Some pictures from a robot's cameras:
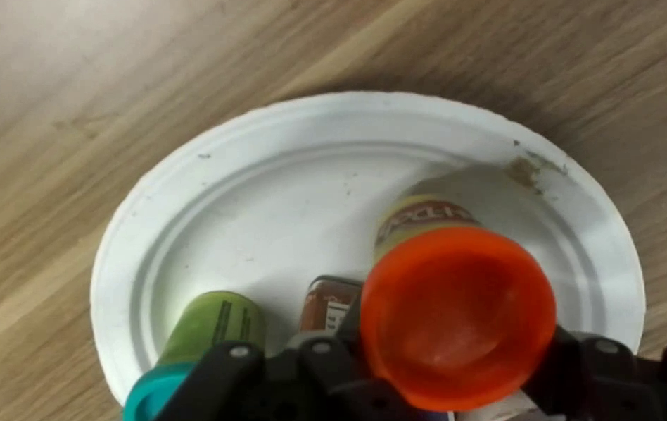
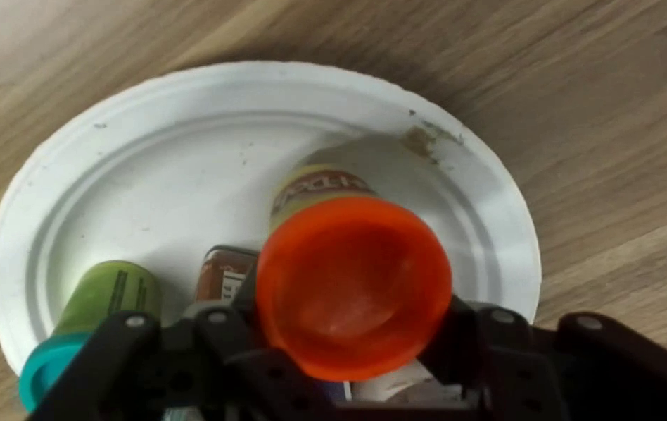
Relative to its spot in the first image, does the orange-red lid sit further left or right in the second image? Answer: left
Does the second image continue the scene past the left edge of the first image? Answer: no
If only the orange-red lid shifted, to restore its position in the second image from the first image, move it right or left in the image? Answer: left
